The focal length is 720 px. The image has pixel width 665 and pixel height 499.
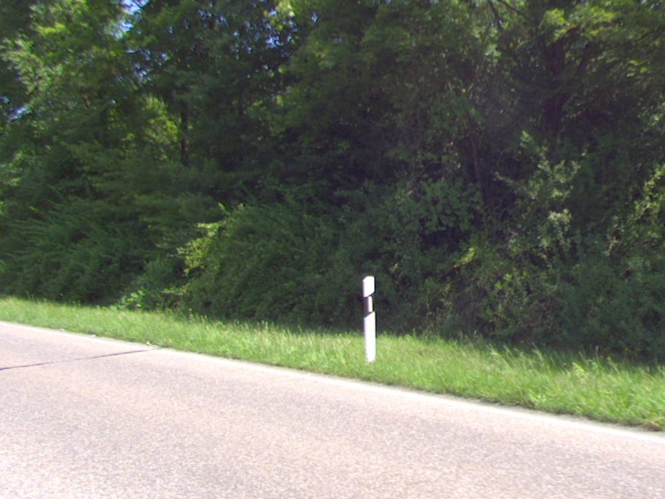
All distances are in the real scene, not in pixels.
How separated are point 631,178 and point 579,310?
3.48 metres

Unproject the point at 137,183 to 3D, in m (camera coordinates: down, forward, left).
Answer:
(-2.08, 24.44, 6.12)

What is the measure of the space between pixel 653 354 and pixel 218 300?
9939 millimetres

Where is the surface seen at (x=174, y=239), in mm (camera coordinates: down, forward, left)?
(-244, 19718, 4043)

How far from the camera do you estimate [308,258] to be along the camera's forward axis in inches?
630

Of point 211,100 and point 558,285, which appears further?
point 211,100

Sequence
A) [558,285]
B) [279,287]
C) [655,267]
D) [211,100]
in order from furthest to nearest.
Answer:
[211,100]
[279,287]
[558,285]
[655,267]

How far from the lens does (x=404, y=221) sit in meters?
13.4

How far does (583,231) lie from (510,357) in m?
3.88

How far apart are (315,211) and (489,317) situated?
268 inches

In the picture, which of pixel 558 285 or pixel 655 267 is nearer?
pixel 655 267

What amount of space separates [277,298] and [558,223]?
21.7ft

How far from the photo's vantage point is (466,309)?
41.5 feet

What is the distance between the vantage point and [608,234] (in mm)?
11991

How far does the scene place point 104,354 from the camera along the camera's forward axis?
1158 cm

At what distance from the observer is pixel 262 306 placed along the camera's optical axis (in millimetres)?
16054

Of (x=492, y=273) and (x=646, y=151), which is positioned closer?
(x=492, y=273)

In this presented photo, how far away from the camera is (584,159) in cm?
1287

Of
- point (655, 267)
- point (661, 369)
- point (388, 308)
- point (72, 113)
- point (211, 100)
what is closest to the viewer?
point (661, 369)

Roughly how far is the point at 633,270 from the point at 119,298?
16.0 m

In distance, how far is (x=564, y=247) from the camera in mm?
11812

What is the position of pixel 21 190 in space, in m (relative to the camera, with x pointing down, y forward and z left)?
(-2.01, 27.14, 10.66)

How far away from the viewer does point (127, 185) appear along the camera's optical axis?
966 inches
